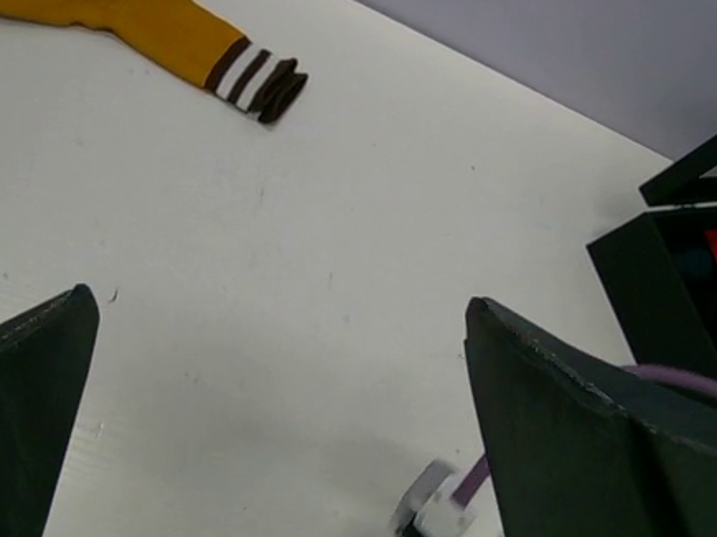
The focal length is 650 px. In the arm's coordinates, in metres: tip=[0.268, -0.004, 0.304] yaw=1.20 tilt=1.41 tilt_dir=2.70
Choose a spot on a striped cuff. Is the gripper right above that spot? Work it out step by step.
Striped cuff: at (249, 78)
Where the gripper would land: (102, 478)
Gap right in the image ≈ 0.068 m
Gap up in the image ≈ 0.329 m
Image right, in the arm's axes = (cos(yaw), sin(yaw)) = (cos(1.20), sin(1.20)) = (0.362, 0.932)
Image up, in the arm's axes = (-sin(yaw), cos(yaw)) = (-0.932, 0.362)
Move = gap right × image right + gap up × image up = 0.068 × (0.362, 0.932) + 0.329 × (-0.932, 0.362) = (-0.282, 0.182) m
Goal = tip + move = (0.268, -0.004) + (-0.282, 0.182) = (-0.014, 0.178) m
Distance to move = √((-0.282)² + 0.182²) = 0.336 m
Lined up (within 0.02 m)? 0.336 ≥ 0.02, so no
